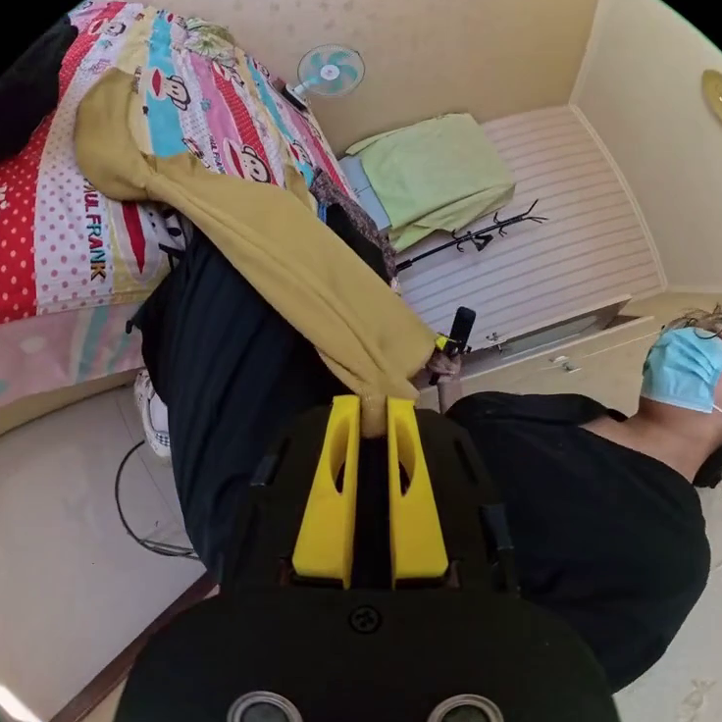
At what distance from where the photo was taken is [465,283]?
232.6 cm

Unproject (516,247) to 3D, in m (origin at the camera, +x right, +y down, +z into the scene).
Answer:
(1.326, -1.034, 2.104)

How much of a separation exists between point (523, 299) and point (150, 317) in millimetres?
2570

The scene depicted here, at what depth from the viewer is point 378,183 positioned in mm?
1990

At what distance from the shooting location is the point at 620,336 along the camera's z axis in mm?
1118

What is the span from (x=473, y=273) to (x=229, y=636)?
8.556 ft

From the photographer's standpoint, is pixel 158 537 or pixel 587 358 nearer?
pixel 158 537

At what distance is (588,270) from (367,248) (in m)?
2.246

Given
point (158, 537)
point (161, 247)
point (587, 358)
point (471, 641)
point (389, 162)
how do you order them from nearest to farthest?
point (471, 641) → point (161, 247) → point (158, 537) → point (587, 358) → point (389, 162)

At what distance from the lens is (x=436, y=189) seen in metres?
1.902

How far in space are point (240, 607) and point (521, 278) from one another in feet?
8.732

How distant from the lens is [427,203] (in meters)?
1.936

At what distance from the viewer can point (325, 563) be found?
55mm

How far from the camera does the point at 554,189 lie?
1867 millimetres

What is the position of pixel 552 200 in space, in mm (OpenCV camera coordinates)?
(1647, -1501, 1897)

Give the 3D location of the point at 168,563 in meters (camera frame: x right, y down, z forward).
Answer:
(-0.553, 0.529, 0.519)

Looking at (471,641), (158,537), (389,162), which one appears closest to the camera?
(471,641)

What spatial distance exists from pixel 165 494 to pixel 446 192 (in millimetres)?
2431

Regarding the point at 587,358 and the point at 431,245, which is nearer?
the point at 587,358

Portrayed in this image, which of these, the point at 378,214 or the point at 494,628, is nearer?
the point at 494,628

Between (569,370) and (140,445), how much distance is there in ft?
5.367

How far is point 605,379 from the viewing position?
0.781 m

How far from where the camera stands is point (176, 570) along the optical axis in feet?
1.724
